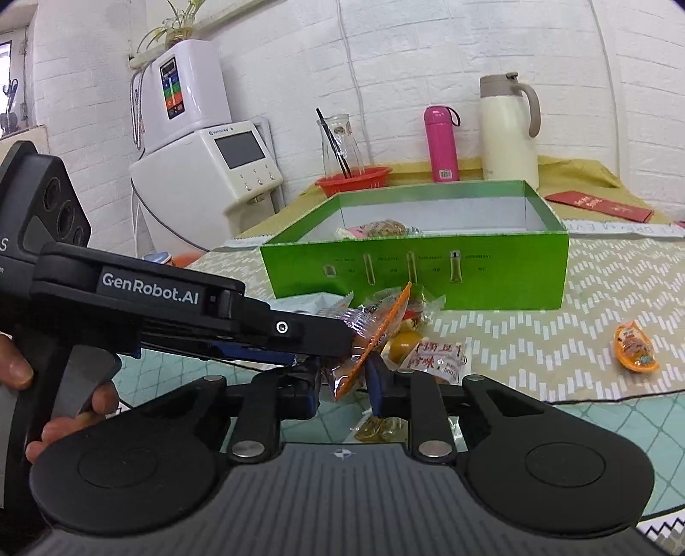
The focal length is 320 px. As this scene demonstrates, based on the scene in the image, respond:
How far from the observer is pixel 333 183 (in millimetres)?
664

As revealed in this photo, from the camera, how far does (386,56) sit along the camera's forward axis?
64.7 cm

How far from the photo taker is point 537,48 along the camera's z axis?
49.2cm

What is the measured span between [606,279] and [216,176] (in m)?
0.79

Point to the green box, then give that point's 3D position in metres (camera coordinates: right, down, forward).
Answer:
(420, 274), at (0.061, -0.003, 0.253)

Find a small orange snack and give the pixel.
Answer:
(634, 347)

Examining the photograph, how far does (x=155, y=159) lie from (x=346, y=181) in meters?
0.58

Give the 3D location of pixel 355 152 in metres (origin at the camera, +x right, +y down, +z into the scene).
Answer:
(0.027, -0.285, 0.682)

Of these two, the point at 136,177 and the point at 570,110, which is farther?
the point at 136,177

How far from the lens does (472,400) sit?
7.6cm

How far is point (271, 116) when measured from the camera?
836 mm

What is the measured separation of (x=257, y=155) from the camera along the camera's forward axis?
82.7cm

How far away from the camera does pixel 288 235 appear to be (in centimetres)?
34.8

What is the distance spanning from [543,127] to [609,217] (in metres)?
0.34

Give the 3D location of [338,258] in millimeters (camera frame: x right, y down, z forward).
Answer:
(-5, -17, 275)

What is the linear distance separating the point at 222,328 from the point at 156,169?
0.93 m

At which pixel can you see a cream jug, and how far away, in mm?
[510,128], 530 mm

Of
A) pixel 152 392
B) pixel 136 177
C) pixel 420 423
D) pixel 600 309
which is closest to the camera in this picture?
pixel 420 423

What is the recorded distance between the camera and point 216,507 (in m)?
0.04

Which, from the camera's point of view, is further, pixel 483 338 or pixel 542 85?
pixel 542 85
